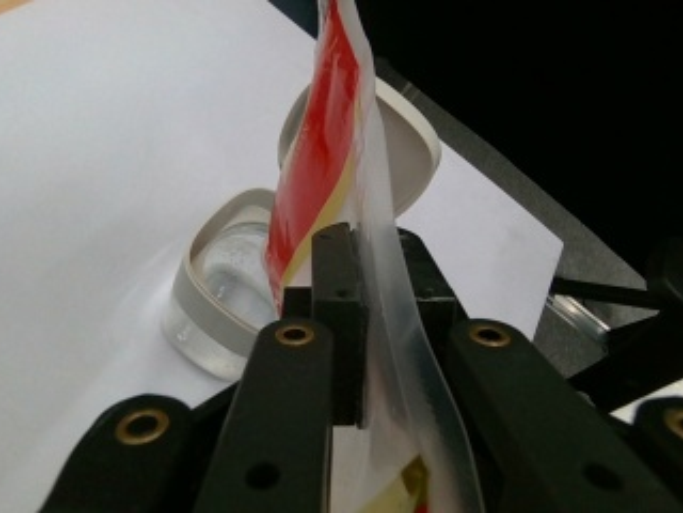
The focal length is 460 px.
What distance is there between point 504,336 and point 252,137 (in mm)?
346

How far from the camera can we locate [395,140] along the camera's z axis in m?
0.208

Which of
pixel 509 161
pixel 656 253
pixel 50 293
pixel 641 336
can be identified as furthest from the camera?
pixel 509 161

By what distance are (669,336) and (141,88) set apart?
508 mm

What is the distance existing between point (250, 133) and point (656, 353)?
0.432 m

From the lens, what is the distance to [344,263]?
0.307ft

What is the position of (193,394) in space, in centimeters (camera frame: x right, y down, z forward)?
(-9.2, 8.6, 28.3)

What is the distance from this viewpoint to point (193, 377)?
0.288m

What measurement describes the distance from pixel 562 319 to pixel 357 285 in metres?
1.457

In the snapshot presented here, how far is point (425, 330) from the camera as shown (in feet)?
0.271

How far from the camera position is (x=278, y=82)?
424 mm

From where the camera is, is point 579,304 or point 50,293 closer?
point 50,293

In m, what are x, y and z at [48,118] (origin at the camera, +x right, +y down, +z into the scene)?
(-0.209, -0.098, 0.317)

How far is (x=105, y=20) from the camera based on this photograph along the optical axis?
1.222ft

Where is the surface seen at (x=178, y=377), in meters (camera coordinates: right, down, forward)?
(-0.102, 0.075, 0.283)

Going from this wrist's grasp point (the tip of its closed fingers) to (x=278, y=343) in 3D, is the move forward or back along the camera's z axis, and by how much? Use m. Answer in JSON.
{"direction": "back", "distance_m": 0.039}

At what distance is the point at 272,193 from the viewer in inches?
9.74

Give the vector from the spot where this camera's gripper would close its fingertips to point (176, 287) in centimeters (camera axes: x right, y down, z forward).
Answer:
(-8.8, 1.4, 11.9)

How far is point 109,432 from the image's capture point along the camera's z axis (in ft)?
0.187

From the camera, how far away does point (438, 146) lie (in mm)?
212

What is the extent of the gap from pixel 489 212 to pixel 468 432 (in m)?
0.423

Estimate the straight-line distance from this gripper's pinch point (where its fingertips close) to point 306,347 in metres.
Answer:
0.043

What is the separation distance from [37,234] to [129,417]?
280 millimetres

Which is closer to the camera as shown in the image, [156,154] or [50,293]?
[50,293]

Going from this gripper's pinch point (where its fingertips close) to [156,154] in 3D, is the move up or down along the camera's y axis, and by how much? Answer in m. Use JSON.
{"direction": "up", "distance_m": 0.078}

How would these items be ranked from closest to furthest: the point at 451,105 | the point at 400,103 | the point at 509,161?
1. the point at 400,103
2. the point at 451,105
3. the point at 509,161

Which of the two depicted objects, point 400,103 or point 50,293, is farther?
point 50,293
